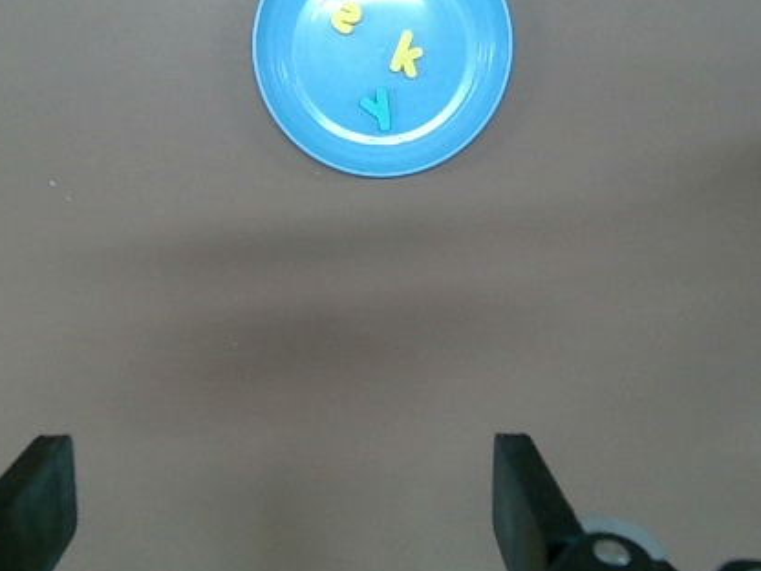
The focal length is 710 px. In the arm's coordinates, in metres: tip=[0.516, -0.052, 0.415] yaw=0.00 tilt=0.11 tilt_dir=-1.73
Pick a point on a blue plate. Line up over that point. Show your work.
Blue plate: pixel (385, 28)
Going straight down, the gripper lands at: (326, 162)
Offset right in the image ~ 0.047 m
Offset up in the image ~ 0.102 m
Image right, in the arm's axes = (cos(yaw), sin(yaw)) = (cos(0.00), sin(0.00)) = (1.000, 0.000)
Image up, in the arm's axes = (-sin(yaw), cos(yaw)) = (0.000, 1.000)
Move = offset right * image right + offset up * image up = 0.047 * (1.000, 0.000) + 0.102 * (0.000, 1.000) = (0.047, 0.102) m
Goal = tip + move = (0.516, -0.052) + (0.047, 0.102) = (0.563, 0.050) m
Distance to move = sqrt(0.047**2 + 0.102**2) = 0.112 m
Lined up before the move (within 0.02 m)? 0.112 >= 0.02, so no
